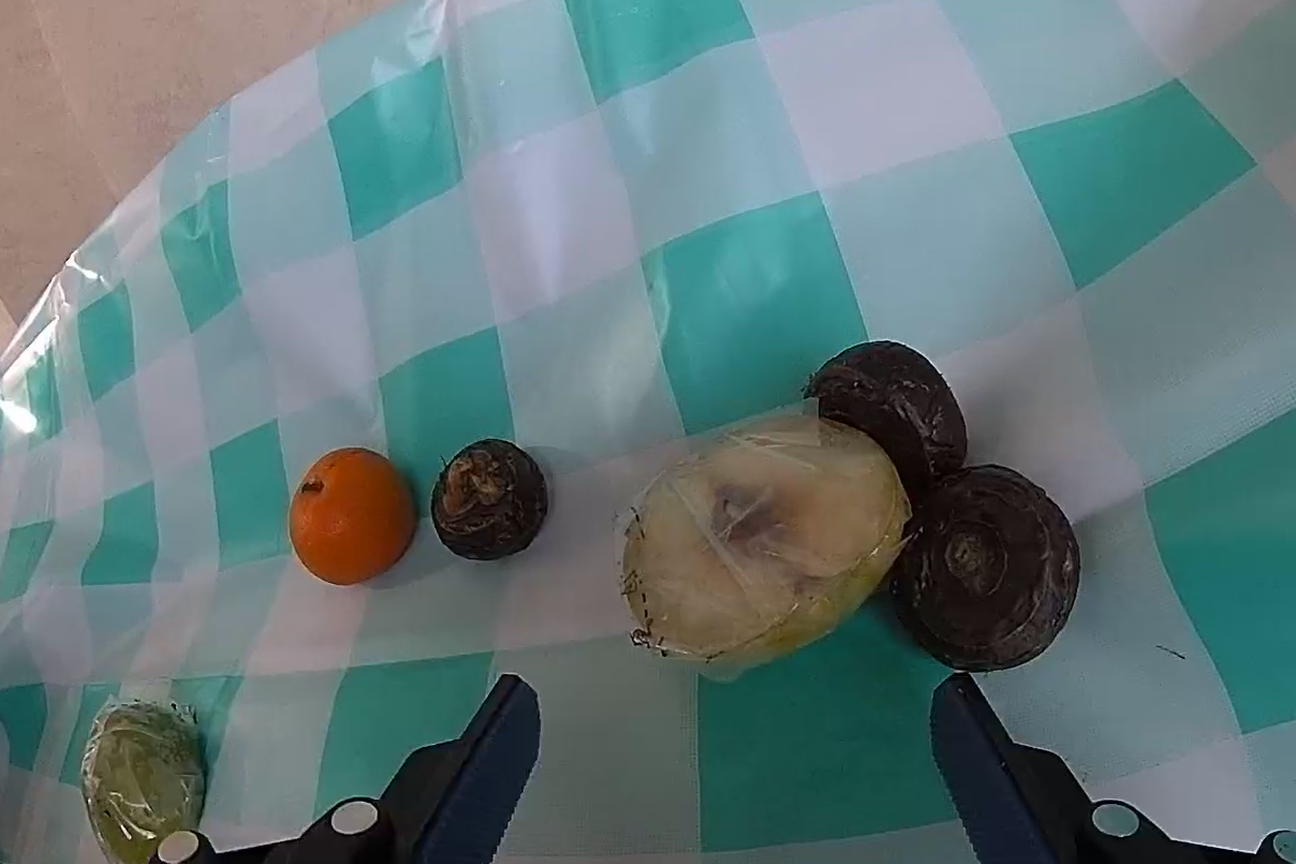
From the camera's view, is it untrue that the dark round fruit at (984, 584) is not to the right of the orange at (352, 511)?
yes
In which direction, rightward or leftward from the camera, would a sideways sweep of the dark round fruit at (984, 584) bring it into contact with the pale cut fruit at (775, 530)?
leftward
If you swept your gaze across the photo from one side edge to the other, which edge, right or left, should you start from to reach the orange at (352, 511) as late as possible?
right
